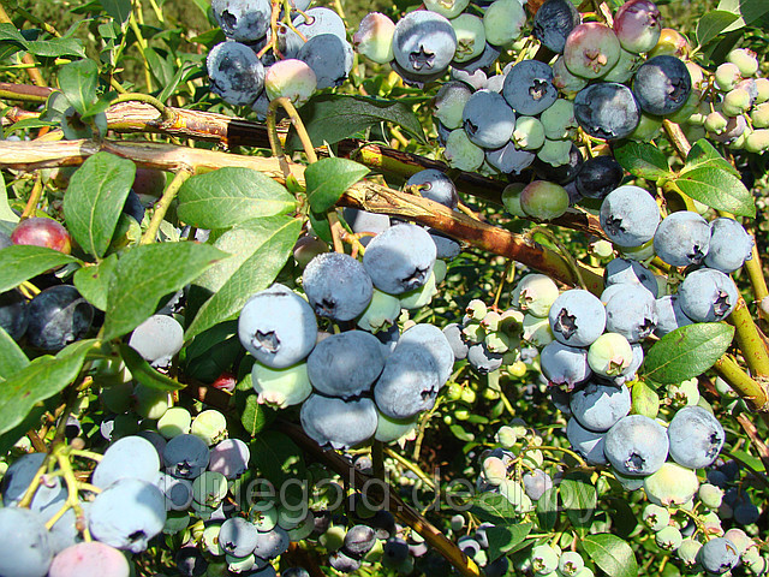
Operator: Depth reading at the cluster of blueberries located at (x=363, y=341), in metres? Leave out the unit.
Robot: 0.172
Operator: How far back from the lens is the green leaf located at (x=351, y=118), in metres? Leave out the unit.
Robot: 0.236
Operator: Seen from the camera, which is farther off, the unripe green berry located at (x=671, y=485) or the ripe blue blueberry located at (x=278, y=327)?
Robot: unripe green berry
Operator: hey which is further back, the spot at pixel (x=731, y=125) or the spot at pixel (x=615, y=97)
Robot: spot at pixel (x=731, y=125)
Operator: Range to the spot at pixel (x=617, y=369), in metres? Leave out the unit.
Robot: 0.203
Operator: How far does the spot at pixel (x=568, y=313) lie from the point of view of this shot, in metres? Leave out the unit.
Robot: 0.209
Operator: Calculate the distance from the cluster of blueberries located at (x=363, y=341) to the unripe green berry located at (x=671, y=485). Use metres. Leave out the unit.
Robot: 0.096
Operator: How far apart, point to point, are the spot at pixel (x=731, y=125) and the ripe blue blueberry located at (x=278, y=327), in metres? Leave out the unit.
Robot: 0.168
